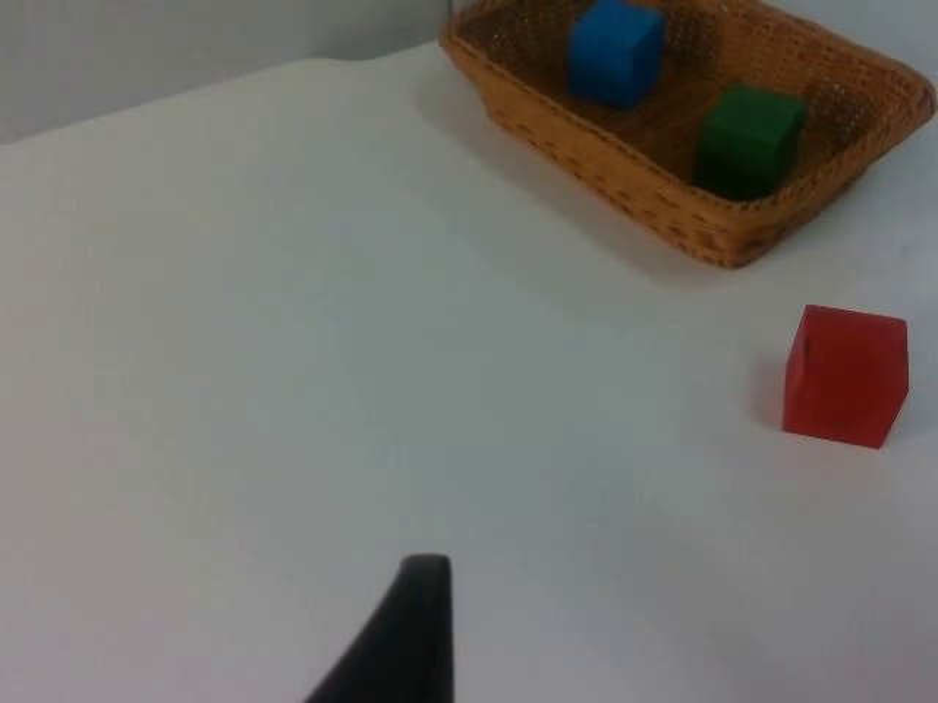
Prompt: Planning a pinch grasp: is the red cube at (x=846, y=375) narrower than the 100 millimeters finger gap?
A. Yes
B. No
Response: A.

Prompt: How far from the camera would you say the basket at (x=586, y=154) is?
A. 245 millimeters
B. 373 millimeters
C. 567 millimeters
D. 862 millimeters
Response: C.

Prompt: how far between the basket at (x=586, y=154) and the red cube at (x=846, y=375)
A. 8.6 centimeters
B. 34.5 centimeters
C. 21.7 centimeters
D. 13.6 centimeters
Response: C.

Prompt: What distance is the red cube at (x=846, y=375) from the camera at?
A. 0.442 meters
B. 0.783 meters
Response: A.

